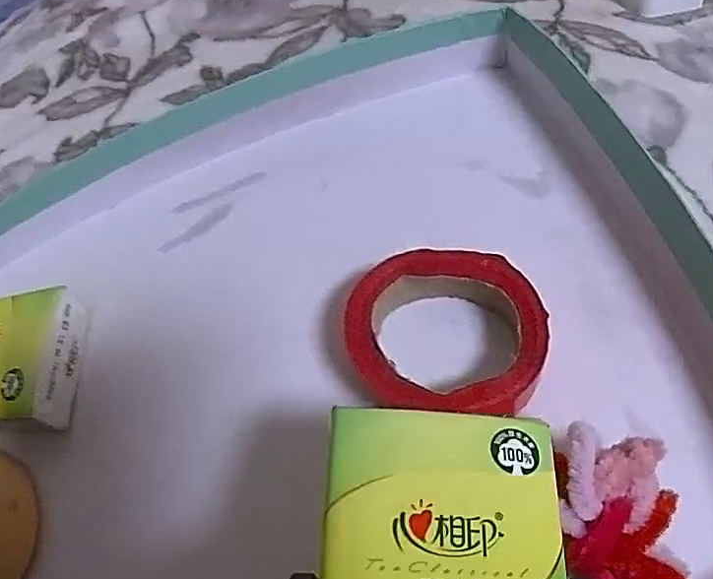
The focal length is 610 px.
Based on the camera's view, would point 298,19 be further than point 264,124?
Yes

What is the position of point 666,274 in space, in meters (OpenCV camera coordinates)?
(0.093, -0.008, 0.168)

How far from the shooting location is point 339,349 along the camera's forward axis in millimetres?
182

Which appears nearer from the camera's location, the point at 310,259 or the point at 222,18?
the point at 310,259

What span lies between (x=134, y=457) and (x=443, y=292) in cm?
10.9

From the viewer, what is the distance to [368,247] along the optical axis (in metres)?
0.199

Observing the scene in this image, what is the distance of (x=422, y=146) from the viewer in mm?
219

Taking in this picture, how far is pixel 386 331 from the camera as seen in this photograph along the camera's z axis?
182 mm

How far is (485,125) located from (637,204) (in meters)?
0.068

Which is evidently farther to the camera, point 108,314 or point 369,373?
point 108,314

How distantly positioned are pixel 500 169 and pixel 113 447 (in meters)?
0.160

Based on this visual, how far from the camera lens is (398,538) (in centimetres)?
9.8

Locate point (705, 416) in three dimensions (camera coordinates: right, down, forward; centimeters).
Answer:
(10.0, 3.3, 15.0)

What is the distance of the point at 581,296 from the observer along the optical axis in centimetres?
17.7

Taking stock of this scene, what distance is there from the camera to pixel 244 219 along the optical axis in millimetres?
216

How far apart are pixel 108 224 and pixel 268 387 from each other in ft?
0.352

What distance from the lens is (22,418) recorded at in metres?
0.170

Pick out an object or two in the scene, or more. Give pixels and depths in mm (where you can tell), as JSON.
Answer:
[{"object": "green tissue pack", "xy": [445, 562], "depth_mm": 95}, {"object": "red tape ring", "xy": [445, 331]}, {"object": "pink-red pipe-cleaner flower", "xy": [621, 523], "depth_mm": 123}]
